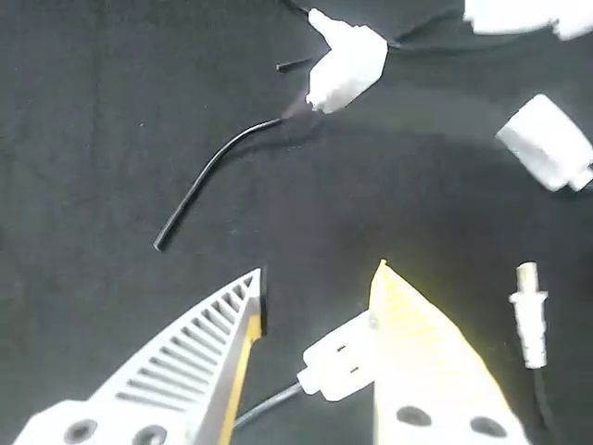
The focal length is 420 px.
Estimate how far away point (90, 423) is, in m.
0.071
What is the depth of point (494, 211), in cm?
24.7
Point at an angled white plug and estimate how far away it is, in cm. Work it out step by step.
Pixel: (542, 136)
Edges: (518, 111), (586, 184)
Span in the image = sqrt((586 - 518)^2 + (184 - 111)^2) = 100 px
Real span ≈ 5.7 cm
Distance = focal length * real span / span in the image = 420 * 5.7 / 100 = 23.9 cm
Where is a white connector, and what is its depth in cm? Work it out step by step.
Pixel: (528, 300)
Edges: (528, 262), (528, 367)
Span in the image = 367 - 262 = 105 px
Real span ≈ 5.6 cm
Distance = focal length * real span / span in the image = 420 * 5.6 / 105 = 22.4 cm
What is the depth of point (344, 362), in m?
0.222
